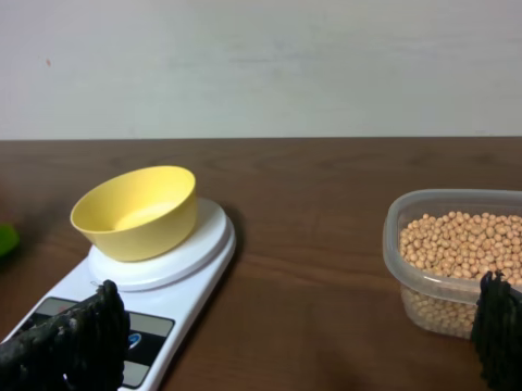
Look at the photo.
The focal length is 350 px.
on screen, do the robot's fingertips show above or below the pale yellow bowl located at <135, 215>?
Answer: Below.
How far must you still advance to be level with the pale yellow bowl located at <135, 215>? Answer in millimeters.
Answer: 265 mm.
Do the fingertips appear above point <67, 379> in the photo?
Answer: Yes.
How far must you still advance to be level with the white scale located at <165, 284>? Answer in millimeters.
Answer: 175 mm.
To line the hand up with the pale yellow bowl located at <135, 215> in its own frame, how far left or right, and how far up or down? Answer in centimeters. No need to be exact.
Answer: 17 cm left / 11 cm down.
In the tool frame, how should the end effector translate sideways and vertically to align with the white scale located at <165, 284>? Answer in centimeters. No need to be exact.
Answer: 11 cm left / 13 cm down.
